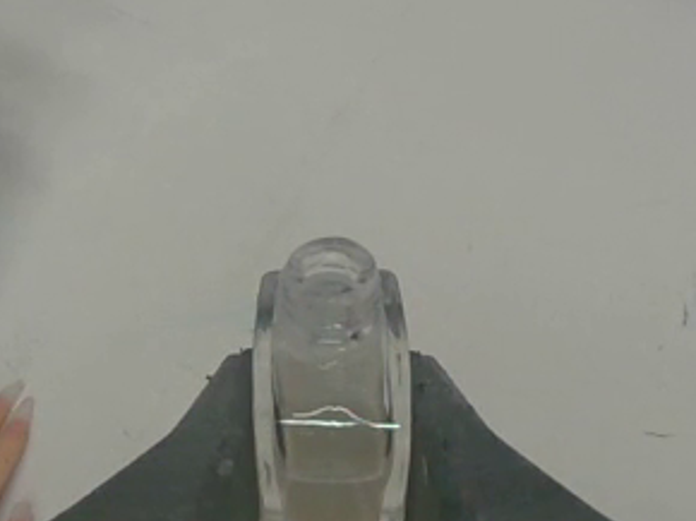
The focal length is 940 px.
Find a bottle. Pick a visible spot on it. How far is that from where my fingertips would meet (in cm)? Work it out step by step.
Where the fingertips would meet: pixel (335, 377), depth: about 14.9 cm
Bottle: pixel (332, 349), depth: about 11.8 cm
Forward = object depth - fingertip depth = 11.8 - 14.9 = -3.1 cm
Right of the fingertips: about 0.0 cm
Down from the fingertips: about -0.7 cm
Straight-line distance = sqrt(forward^2 + right^2 + down^2) = sqrt((-3.1)^2 + 0.0^2 + (-0.7)^2) = 3.2 cm
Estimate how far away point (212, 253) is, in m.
0.497
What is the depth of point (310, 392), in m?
0.117
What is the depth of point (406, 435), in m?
0.120
